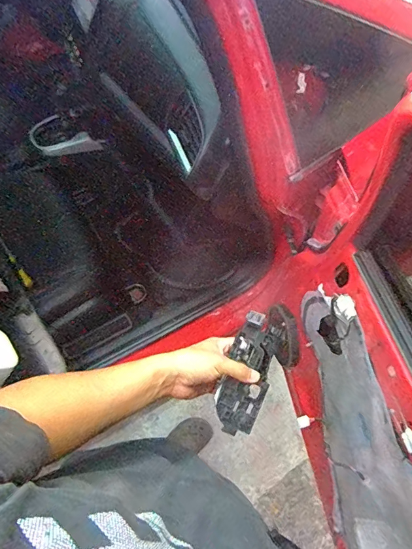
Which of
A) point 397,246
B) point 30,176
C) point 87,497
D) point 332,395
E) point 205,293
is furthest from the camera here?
point 205,293

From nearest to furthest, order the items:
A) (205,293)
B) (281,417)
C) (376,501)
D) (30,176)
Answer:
1. (376,501)
2. (30,176)
3. (205,293)
4. (281,417)

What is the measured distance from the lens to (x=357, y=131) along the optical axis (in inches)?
27.80

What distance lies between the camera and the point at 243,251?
4.147ft

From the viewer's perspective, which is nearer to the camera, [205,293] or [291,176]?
[291,176]

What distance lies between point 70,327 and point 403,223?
0.906 m

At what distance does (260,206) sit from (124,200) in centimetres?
48.3

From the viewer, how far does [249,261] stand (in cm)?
126.3

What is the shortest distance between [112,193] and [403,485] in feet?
3.287

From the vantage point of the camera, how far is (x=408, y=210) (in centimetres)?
59.4

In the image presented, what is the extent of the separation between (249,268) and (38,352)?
0.675 meters

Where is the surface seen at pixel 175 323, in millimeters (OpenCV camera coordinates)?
(-99, 158, 1250)

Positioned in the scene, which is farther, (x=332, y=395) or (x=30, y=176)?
(x=30, y=176)

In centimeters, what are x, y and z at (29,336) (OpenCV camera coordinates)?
(-47.0, 16.6, 102.7)

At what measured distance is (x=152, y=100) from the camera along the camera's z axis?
1099mm

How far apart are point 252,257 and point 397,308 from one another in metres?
0.674

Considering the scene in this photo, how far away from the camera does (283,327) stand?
975 mm

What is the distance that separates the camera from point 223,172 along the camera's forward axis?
791mm

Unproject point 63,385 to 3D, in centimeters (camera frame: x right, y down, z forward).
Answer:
(-17.3, 13.5, 46.8)

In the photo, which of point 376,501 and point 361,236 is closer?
point 361,236

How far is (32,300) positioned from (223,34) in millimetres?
807

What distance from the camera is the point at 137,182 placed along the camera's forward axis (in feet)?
3.845

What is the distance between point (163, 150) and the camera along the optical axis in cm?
116.5
